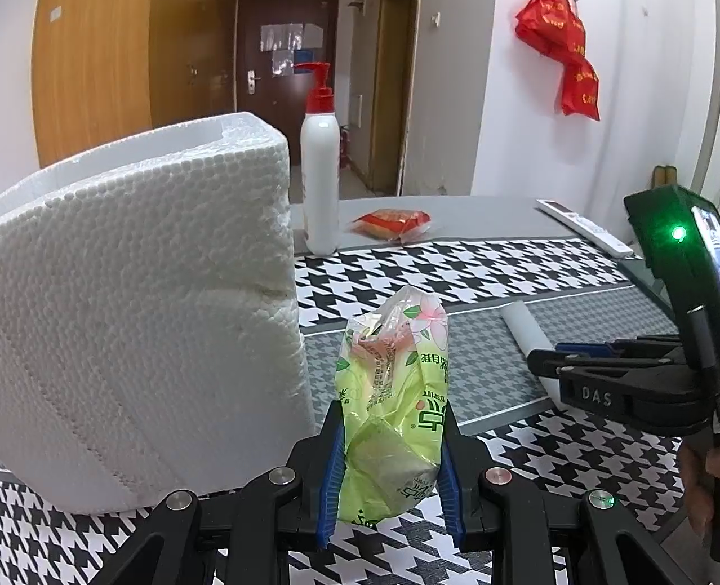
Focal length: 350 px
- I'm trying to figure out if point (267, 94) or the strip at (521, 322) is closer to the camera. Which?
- the strip at (521, 322)
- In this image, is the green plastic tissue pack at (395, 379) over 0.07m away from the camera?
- Yes
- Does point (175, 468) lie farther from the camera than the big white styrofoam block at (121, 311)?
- Yes
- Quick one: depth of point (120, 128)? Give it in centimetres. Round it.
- It's 99cm away.
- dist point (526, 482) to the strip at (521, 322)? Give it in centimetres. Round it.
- The distance is about 22cm.
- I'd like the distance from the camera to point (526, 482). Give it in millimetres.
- Its depth is about 68mm.
